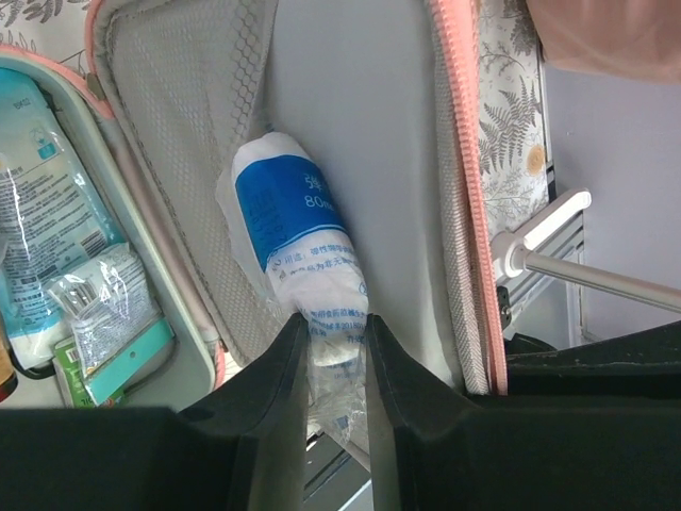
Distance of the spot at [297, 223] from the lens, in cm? 13.6 cm.
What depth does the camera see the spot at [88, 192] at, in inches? 11.9 in.
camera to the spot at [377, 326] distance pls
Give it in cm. 12.2 cm.
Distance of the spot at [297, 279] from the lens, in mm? 133 mm.
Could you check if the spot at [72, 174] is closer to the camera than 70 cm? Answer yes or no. Yes.
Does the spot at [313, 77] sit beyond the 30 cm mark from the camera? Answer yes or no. No.
